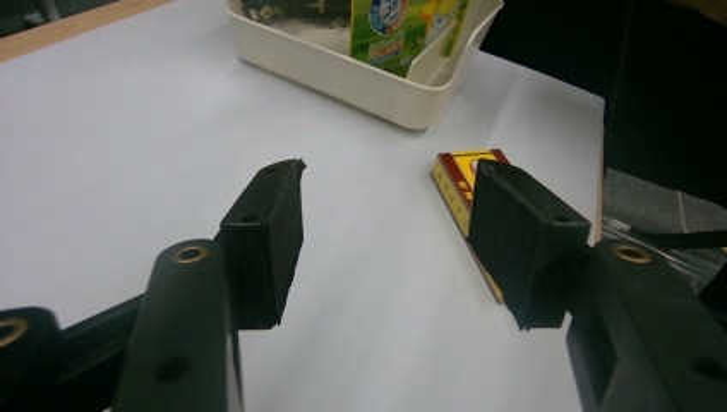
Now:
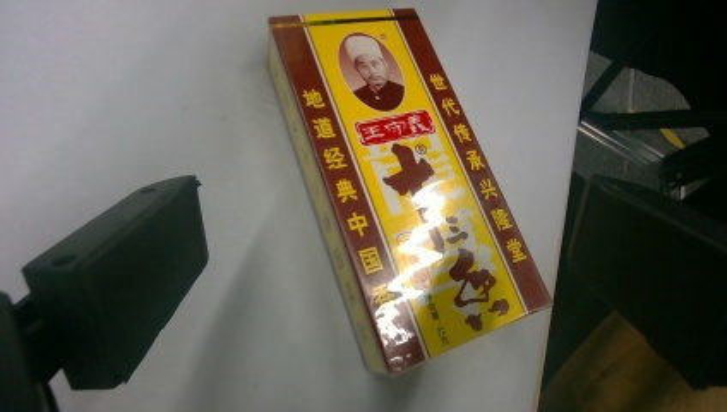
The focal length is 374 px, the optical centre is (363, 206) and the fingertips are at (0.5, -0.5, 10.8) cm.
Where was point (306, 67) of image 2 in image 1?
[457, 172]
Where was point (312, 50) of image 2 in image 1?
[458, 166]
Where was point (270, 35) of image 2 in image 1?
[437, 160]
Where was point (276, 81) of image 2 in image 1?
[439, 180]
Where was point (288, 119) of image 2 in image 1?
[446, 195]
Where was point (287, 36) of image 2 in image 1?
[446, 159]
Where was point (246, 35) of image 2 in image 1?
[420, 163]
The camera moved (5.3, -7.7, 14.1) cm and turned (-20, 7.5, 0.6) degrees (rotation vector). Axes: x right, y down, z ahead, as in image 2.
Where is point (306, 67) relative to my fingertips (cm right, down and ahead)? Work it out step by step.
Match in image 1: (457, 172)
Lens distortion: small
With the camera's turn undone = (457, 172) rotated by (20, -7.5, -0.6) degrees = (411, 32)
Shift in x = 411 − 306 = 105 px
Pixels from centre = 411 − 363 = 48 px
Depth = (focal length × move right − pixels from centre × move ahead) / shift = (374 × 5.3 − 48 × 14.1) / 105 = (1982.2 − 676.8) / 105 = 1305.4 / 105 = 12.4 cm
Right of the camera = (x − centre x) × depth / focal length = (306 − 363) × 12.4 / 374 = -1.9 cm
Down from the camera = (y − centre y) × depth / focal length = (67 − 206) × 12.4 / 374 = -4.6 cm
From the fingertips = (right, down, depth) − fingertips = (-1.9, -4.6, 12.4) − (0.5, -0.5, 10.8) = (-2.4, -4.1, 1.6) cm
Between the fingers? no
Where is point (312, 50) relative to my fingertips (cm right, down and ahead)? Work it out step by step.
Match in image 1: (458, 166)
Lens distortion: small
With the camera's turn undone = (458, 166) rotated by (20, -7.5, -0.6) degrees = (413, 25)
Shift in x = 413 − 312 = 101 px
Pixels from centre = 413 − 363 = 50 px
Depth = (focal length × move right − pixels from centre × move ahead) / shift = (374 × 5.3 − 50 × 14.1) / 101 = (1982.2 − 705) / 101 = 1277.2 / 101 = 12.6 cm
Right of the camera = (x − centre x) × depth / focal length = (312 − 363) × 12.6 / 374 = -1.7 cm
Down from the camera = (y − centre y) × depth / focal length = (50 − 206) × 12.6 / 374 = -5.3 cm
From the fingertips = (right, down, depth) − fingertips = (-1.7, -5.3, 12.6) − (0.5, -0.5, 10.8) = (-2.2, -4.8, 1.8) cm
Between the fingers? no
